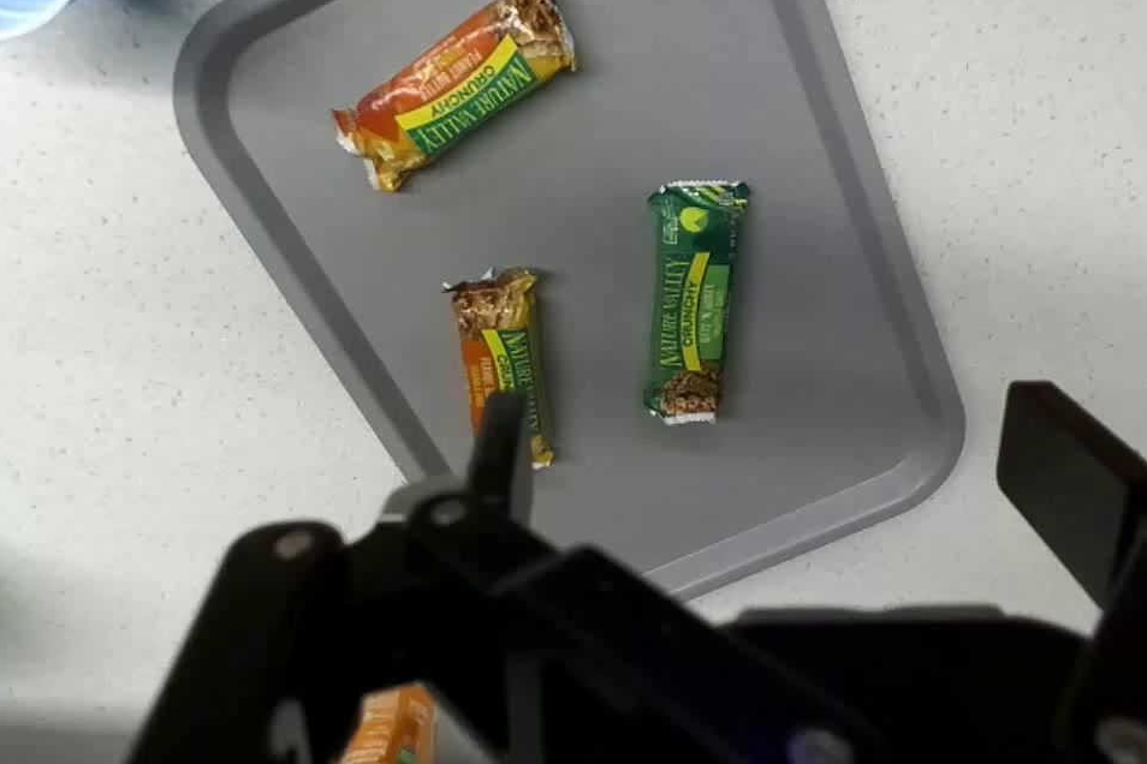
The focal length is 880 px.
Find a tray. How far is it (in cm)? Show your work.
Location: (708, 95)
Edge pixels: (310, 333), (870, 138)
Apparent span = √((870 - 310)² + (333 - 138)²) = 593 px
Physical span ≈ 30.5 cm
Distance from the camera = focal length × physical span / apparent span = 880 × 30.5 / 593 = 45.3 cm
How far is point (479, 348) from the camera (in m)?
0.460
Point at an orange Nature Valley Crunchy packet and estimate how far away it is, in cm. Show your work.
Location: (494, 59)
Edge pixels: (360, 157), (560, 13)
Apparent span = √((560 - 360)² + (157 - 13)²) = 246 px
Physical span ≈ 11.7 cm
Distance from the camera = focal length × physical span / apparent span = 880 × 11.7 / 246 = 41.9 cm
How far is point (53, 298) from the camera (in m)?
0.464
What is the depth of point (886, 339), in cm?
49.9
